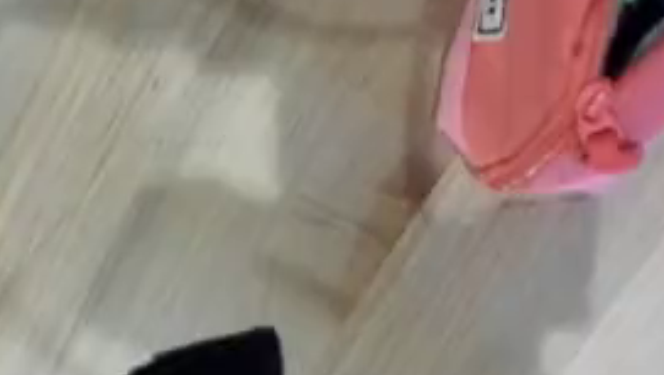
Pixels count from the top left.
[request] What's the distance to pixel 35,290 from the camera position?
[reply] 36.4cm
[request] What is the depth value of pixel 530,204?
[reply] 37.5cm
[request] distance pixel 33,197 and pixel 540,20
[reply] 20.6cm
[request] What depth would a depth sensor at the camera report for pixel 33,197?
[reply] 36.1cm
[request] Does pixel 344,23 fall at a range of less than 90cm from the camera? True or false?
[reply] true
